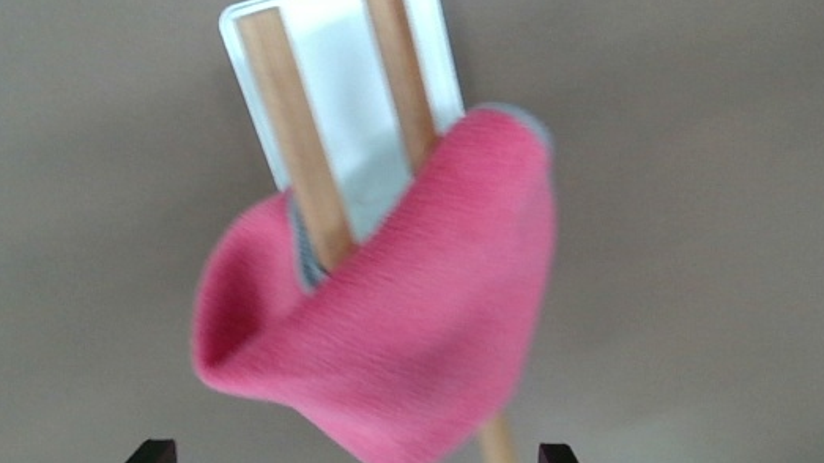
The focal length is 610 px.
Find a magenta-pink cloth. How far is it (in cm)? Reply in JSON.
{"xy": [405, 347], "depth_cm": 21.7}
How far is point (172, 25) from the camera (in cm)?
29.7
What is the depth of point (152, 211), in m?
0.33
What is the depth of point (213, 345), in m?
0.24
